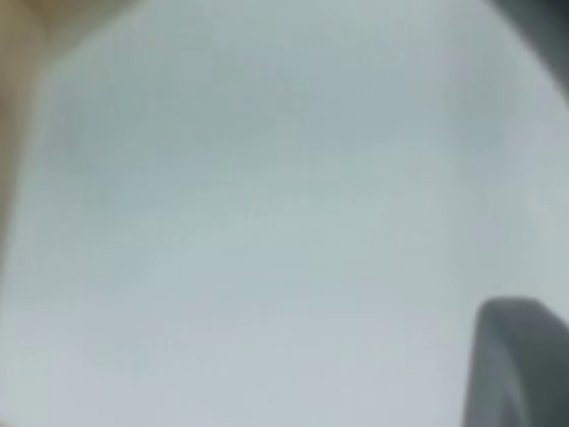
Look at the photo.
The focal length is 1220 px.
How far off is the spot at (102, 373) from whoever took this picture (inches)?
approximately 14.3 inches

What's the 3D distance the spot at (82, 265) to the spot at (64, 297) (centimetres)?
approximately 1.3 centimetres

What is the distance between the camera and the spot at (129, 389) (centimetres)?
approximately 36.4 centimetres

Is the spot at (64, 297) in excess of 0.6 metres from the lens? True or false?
false

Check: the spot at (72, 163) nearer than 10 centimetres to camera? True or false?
false

